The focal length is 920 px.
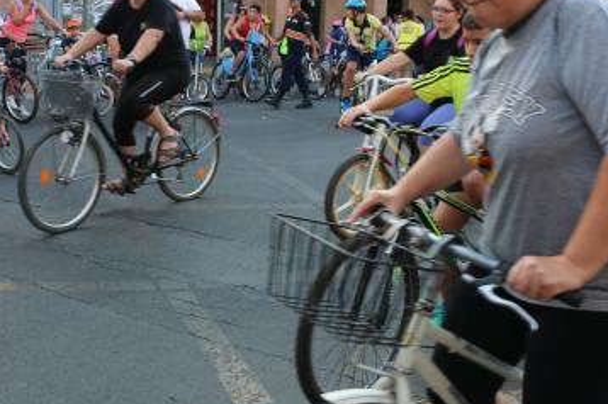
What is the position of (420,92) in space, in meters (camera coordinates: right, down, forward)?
(0.66, -0.62, 5.26)

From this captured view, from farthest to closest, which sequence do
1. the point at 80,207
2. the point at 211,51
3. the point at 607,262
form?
1. the point at 211,51
2. the point at 80,207
3. the point at 607,262

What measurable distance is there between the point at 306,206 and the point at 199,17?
18.9ft

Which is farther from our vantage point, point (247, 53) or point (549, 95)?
point (247, 53)

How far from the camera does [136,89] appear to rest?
7.07 metres

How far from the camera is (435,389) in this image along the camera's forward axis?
239cm

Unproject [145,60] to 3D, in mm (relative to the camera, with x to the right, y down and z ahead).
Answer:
(-1243, -1110, 7120)

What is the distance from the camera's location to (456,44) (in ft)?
19.7

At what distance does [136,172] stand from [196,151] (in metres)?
0.84

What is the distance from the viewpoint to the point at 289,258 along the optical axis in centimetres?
212

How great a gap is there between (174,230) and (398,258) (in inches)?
191

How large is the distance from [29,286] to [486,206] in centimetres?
373

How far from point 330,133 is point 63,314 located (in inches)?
336

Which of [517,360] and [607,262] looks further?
[517,360]

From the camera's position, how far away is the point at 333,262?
2050 mm

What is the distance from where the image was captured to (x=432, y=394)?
2421mm

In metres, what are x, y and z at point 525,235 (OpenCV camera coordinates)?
(0.51, 0.08, 2.15)

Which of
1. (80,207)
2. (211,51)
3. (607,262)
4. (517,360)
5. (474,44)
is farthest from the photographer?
(211,51)

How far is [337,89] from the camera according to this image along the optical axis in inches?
785

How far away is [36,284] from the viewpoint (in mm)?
5417

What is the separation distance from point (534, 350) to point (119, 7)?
224 inches

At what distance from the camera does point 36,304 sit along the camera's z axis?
505 cm

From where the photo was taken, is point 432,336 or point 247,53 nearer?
point 432,336
